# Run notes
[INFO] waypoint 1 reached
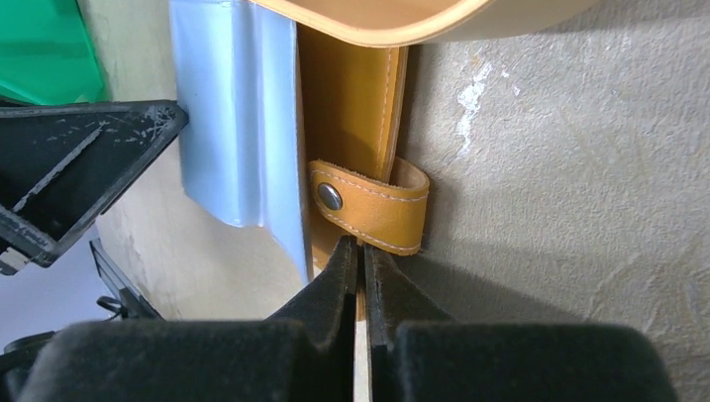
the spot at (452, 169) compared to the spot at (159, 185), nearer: The spot at (452, 169)
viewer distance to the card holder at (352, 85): 12.9 cm
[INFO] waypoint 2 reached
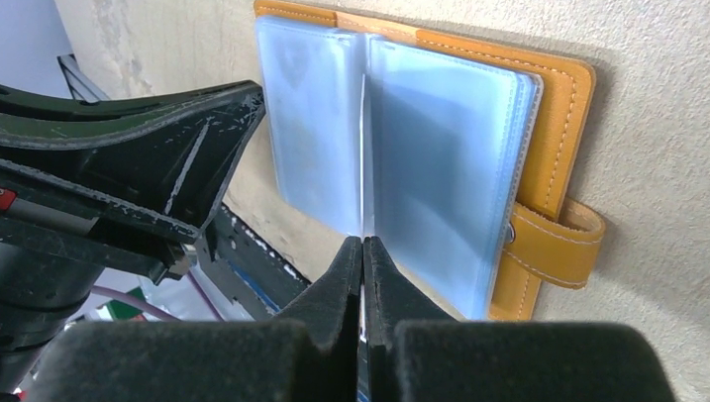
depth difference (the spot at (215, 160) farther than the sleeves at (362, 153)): 4.6 cm
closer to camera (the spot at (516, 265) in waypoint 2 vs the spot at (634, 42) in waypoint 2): The spot at (634, 42) in waypoint 2
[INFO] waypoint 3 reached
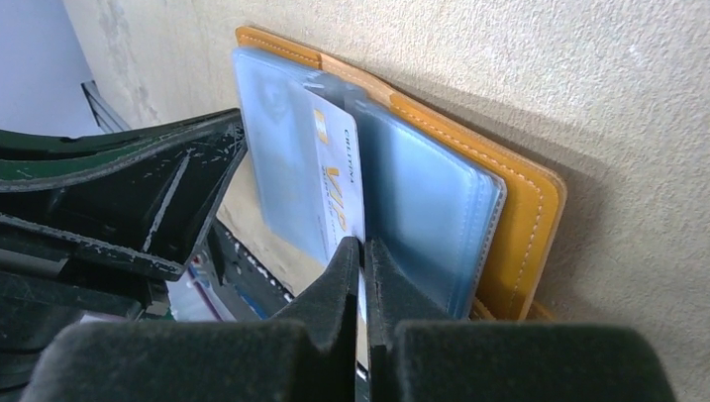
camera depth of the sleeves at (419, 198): 12.3 cm
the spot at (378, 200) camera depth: 13.9 cm
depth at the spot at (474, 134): 11.0 cm
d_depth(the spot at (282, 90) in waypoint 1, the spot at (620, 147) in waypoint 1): 5.4 cm
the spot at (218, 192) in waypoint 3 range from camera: 21.2 cm
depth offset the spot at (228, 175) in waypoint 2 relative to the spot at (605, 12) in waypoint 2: 12.2 cm
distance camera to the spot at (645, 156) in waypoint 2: 10.8 cm
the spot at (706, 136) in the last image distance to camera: 7.6 cm
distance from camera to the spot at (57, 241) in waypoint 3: 17.1 cm
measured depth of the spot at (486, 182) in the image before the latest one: 13.3 cm
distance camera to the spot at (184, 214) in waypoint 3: 20.5 cm
